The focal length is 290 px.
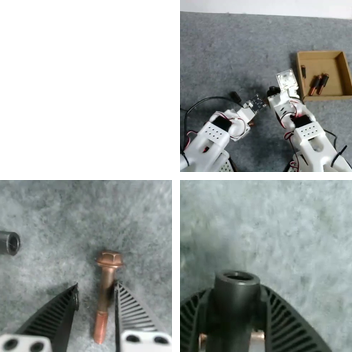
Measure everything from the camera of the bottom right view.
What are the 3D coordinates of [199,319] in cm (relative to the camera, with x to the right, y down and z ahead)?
(-2.5, 2.0, 11.0)

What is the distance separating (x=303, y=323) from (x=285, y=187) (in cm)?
13.8

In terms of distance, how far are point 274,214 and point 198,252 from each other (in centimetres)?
6.1

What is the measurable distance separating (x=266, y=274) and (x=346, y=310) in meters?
0.054

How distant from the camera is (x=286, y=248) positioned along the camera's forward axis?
19.7cm

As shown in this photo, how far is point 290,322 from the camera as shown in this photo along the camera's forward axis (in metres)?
0.108

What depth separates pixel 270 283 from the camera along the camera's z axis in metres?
0.186

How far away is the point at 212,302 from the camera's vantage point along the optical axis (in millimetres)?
122

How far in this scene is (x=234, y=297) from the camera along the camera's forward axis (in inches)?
4.57

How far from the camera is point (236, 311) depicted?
0.118 metres

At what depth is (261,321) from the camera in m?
0.120

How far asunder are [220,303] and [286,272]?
7.9cm

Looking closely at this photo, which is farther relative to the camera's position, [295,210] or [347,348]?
[295,210]

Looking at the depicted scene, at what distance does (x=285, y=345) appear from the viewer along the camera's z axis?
9.4cm

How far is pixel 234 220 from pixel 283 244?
3.9 centimetres

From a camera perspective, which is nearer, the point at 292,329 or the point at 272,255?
the point at 292,329

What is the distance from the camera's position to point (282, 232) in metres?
0.201

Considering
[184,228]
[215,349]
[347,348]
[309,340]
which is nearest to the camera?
[309,340]

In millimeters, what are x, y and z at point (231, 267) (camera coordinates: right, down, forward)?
(-23, 1, 189)

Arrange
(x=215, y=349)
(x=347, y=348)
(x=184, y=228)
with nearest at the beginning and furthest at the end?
(x=215, y=349) → (x=347, y=348) → (x=184, y=228)

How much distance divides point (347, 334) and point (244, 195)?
0.387ft

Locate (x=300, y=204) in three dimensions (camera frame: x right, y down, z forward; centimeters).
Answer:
(2.6, -4.6, 21.2)

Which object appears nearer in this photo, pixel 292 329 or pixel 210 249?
pixel 292 329
